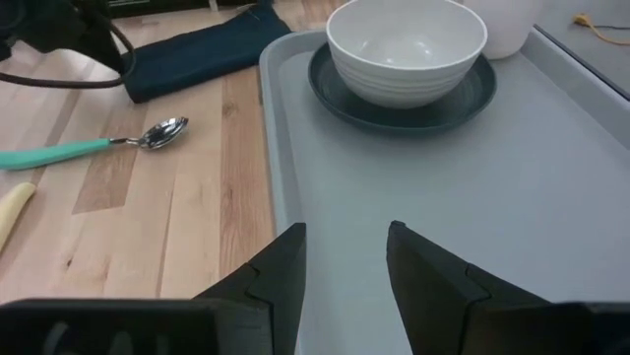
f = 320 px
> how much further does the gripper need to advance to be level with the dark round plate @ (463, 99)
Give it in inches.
10.0in or so.
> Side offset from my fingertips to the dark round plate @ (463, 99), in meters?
Approximately 0.146m to the right.
